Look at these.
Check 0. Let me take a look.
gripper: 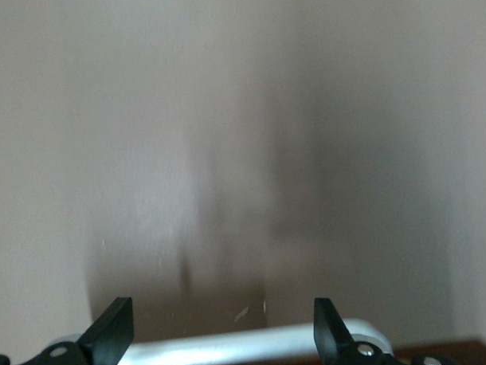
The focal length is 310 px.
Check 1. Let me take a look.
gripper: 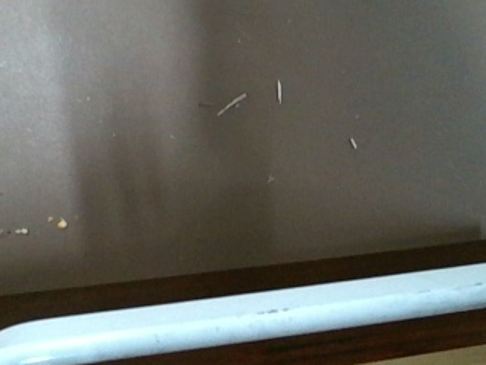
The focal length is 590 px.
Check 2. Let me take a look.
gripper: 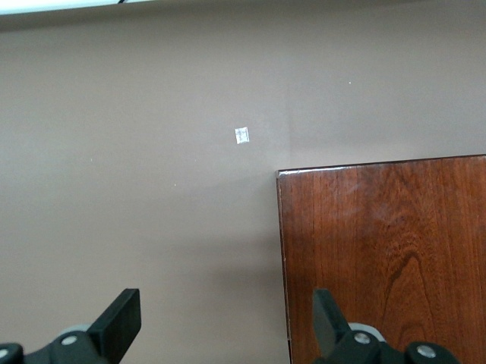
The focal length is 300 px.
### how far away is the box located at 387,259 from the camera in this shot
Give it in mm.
363 mm.

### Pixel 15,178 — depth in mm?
616 mm.

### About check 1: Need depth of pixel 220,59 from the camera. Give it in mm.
279 mm.

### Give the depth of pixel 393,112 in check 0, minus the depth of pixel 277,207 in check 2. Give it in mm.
-273 mm.

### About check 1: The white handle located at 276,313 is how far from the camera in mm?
150 mm.

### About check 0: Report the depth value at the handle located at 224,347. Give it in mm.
233 mm.

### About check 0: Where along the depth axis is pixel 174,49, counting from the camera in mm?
293 mm.

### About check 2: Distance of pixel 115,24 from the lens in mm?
587 mm.

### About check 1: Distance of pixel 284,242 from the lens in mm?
311 mm.

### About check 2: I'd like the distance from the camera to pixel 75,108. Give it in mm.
600 mm.

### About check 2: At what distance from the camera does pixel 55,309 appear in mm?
620 mm.

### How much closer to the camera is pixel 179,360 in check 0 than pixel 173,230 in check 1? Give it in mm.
75 mm.

